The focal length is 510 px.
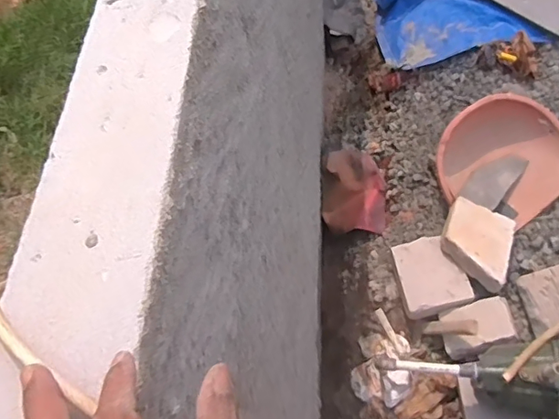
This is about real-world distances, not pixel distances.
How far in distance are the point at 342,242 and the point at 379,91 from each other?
1.919 ft

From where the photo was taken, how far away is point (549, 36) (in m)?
1.702

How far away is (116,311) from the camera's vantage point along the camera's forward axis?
36.1 centimetres

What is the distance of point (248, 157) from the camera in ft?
2.106

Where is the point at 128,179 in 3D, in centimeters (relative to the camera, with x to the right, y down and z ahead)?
(-10.8, -2.4, 39.9)

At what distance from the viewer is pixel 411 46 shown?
1.822 meters

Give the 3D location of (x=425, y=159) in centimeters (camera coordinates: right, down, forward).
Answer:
(49.8, -17.0, 166.5)

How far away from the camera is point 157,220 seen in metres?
0.386

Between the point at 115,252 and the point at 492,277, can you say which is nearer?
the point at 115,252

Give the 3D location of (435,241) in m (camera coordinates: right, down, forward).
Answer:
(0.451, 0.091, 1.436)

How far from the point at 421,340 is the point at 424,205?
0.417m

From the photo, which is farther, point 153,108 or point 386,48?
point 386,48

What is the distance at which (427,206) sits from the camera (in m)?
1.578

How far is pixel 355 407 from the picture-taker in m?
1.406

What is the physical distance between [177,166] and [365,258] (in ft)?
3.964

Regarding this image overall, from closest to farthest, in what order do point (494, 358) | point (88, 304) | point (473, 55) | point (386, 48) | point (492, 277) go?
1. point (88, 304)
2. point (494, 358)
3. point (492, 277)
4. point (473, 55)
5. point (386, 48)

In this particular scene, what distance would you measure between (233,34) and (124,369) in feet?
1.314

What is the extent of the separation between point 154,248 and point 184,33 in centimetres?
20.0

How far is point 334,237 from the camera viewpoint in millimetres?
1696

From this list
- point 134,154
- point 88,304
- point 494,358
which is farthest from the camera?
point 494,358

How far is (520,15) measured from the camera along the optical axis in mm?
1733

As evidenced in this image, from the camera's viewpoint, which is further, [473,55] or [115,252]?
[473,55]

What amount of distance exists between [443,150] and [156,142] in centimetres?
125.9
